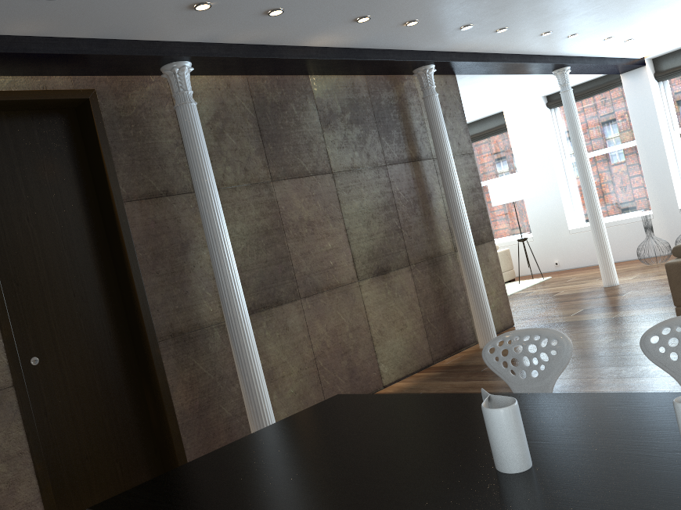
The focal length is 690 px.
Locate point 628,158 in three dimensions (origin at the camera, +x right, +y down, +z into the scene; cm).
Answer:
(464, -156, 1139)

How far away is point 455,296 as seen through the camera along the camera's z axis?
7.23m

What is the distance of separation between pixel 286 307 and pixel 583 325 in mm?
3203

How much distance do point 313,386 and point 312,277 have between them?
0.91 metres

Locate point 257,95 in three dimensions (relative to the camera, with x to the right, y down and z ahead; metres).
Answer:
(-0.70, -1.33, 5.77)

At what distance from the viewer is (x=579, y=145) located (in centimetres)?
909

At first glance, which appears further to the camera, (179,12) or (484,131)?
(484,131)

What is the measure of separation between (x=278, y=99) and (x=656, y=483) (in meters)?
4.94

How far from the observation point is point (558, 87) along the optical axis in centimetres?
1162

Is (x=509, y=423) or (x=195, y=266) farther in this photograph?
(x=195, y=266)

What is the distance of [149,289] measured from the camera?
189 inches

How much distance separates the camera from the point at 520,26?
267 inches

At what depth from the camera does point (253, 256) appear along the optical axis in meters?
5.49

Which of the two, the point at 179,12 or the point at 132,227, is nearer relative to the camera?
the point at 179,12

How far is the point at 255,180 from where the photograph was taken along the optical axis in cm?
562

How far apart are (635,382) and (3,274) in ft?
13.8

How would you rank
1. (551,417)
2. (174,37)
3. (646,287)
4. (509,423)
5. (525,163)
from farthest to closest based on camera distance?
(525,163)
(646,287)
(174,37)
(551,417)
(509,423)

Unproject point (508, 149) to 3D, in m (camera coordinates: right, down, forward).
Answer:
(3.08, -1.93, 12.87)

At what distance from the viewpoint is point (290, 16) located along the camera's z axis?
4830 millimetres

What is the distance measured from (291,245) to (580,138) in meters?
5.03

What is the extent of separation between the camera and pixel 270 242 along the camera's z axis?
5630mm

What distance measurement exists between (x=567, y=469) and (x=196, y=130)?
3884 millimetres

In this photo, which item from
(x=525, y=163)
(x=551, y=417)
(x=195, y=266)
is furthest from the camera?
(x=525, y=163)
